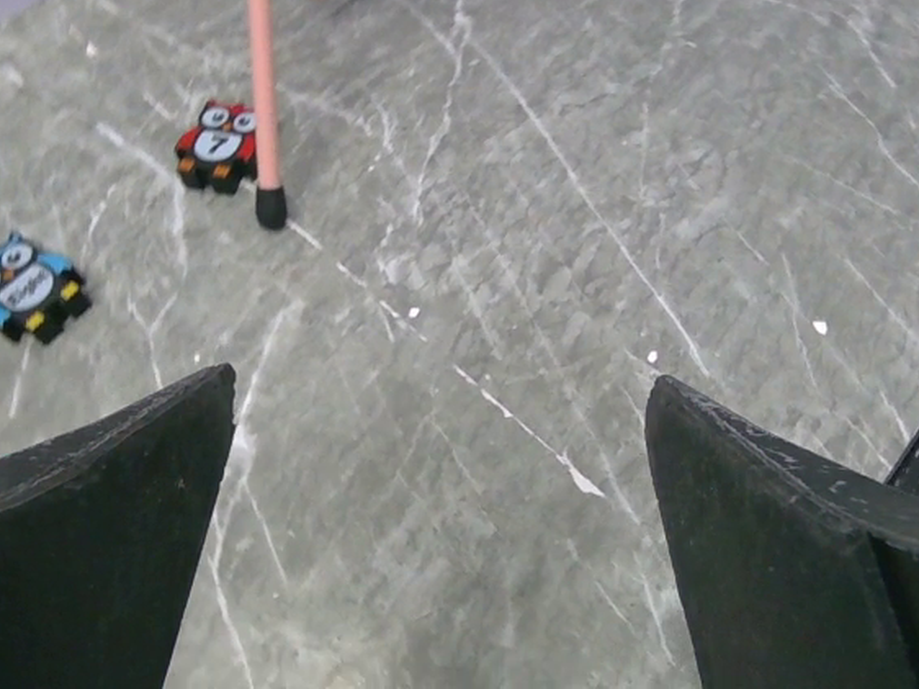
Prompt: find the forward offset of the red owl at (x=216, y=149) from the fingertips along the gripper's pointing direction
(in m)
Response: 0.294 m

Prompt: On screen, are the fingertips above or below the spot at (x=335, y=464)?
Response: above

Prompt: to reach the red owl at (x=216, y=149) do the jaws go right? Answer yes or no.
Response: no

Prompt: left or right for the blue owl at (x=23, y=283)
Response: left

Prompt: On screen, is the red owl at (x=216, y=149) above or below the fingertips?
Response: above

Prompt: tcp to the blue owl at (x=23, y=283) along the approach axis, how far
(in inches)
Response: 7.3 in

